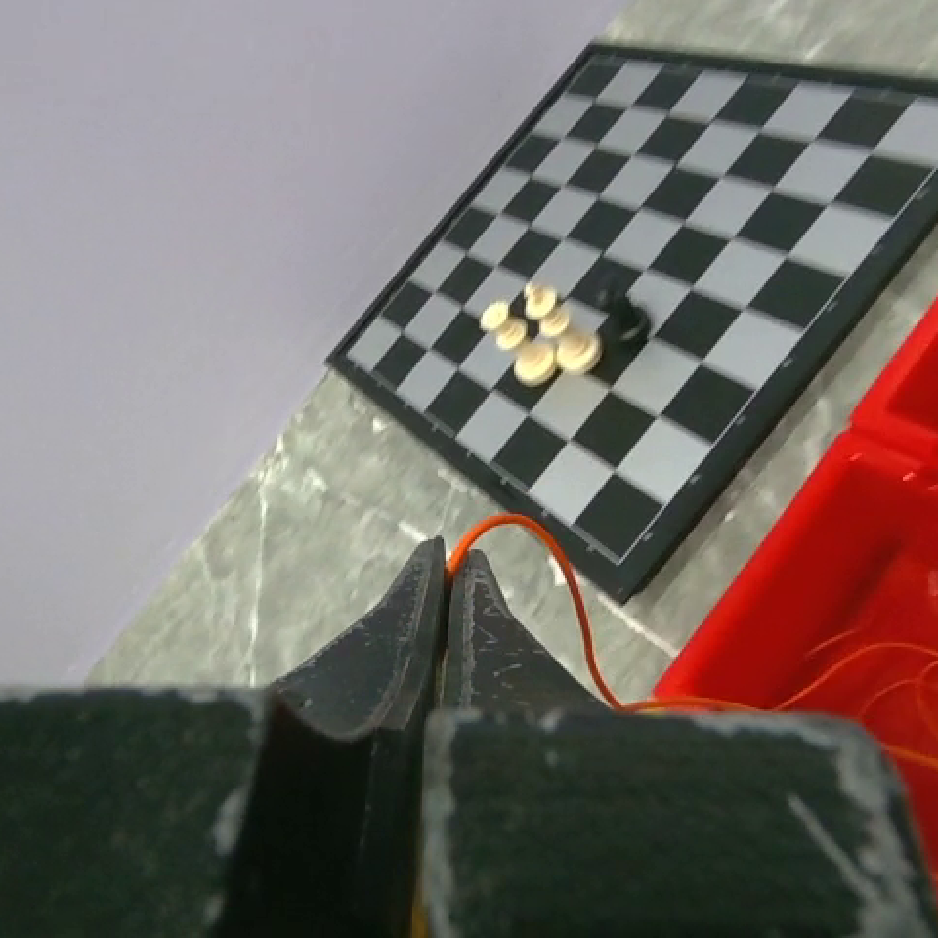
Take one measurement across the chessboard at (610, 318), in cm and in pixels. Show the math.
Physical size ≈ 31.2 cm
Opposite edges: (477, 483), (812, 68)
Apparent size = sqrt((812 - 477)^2 + (483 - 68)^2) = 533 px
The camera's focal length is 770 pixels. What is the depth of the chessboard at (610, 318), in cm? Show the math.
Distance = focal length * physical size / apparent size = 770 * 31.2 / 533 = 45.1 cm
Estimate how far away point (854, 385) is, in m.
0.365
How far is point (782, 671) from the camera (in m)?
0.307
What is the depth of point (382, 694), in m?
0.079
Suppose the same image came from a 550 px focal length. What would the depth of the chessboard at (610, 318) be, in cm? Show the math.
Distance = focal length * physical size / apparent size = 550 * 31.2 / 533 = 32.2 cm
